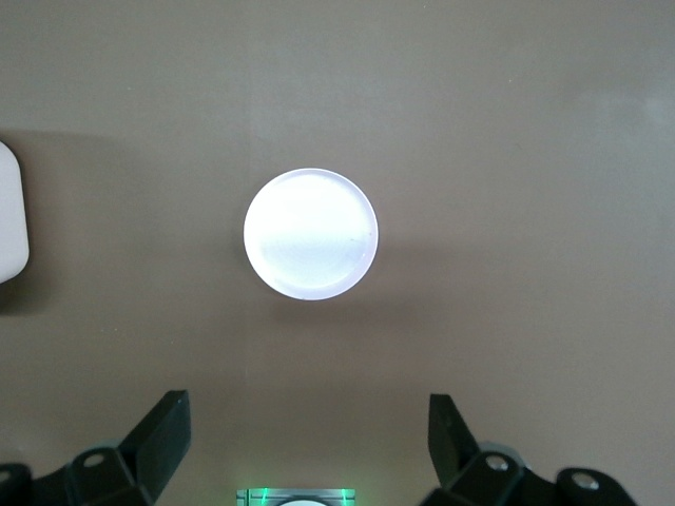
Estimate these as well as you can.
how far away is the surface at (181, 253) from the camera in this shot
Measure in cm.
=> 58.3 centimeters
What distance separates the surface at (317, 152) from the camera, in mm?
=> 561 millimeters
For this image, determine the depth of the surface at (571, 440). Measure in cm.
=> 67.5 centimeters
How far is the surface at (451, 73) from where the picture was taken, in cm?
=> 54.5 centimeters
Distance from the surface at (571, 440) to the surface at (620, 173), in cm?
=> 43.7 centimeters
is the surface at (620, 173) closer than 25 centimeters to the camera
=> No
